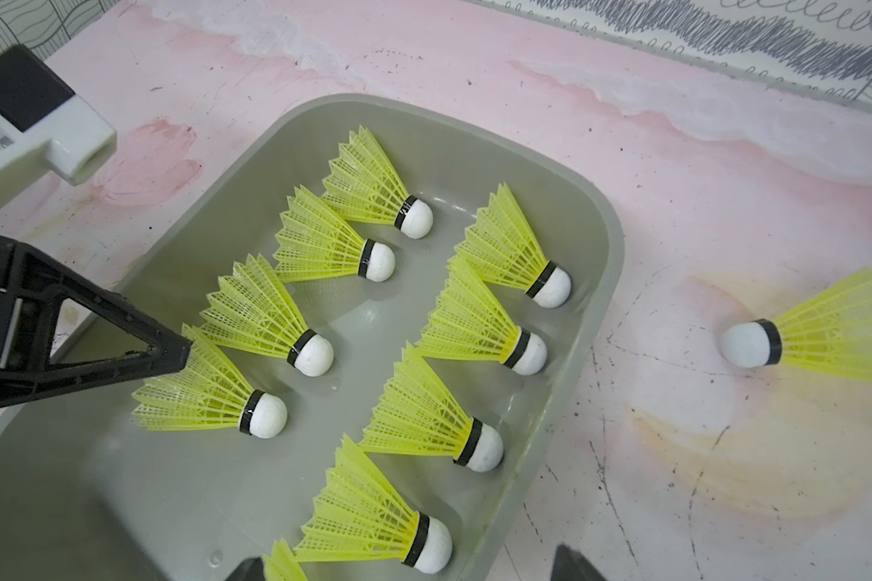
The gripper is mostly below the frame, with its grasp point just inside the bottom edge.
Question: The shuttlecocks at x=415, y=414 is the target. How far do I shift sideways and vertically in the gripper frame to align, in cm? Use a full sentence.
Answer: Move the gripper 0.4 centimetres to the right and 3.6 centimetres down.

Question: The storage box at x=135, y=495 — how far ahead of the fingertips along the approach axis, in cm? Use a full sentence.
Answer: Looking down the gripper's axis, the fingertips are behind the storage box at x=135, y=495 by 12.8 centimetres.

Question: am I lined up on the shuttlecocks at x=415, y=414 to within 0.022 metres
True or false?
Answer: false

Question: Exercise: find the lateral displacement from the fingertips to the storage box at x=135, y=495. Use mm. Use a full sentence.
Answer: Taken left-right from the claw, the storage box at x=135, y=495 is located 176 millimetres to the left.

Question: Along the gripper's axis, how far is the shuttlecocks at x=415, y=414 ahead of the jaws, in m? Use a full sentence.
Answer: The approach depth from the fingertips to the shuttlecocks at x=415, y=414 is about 0.113 metres.

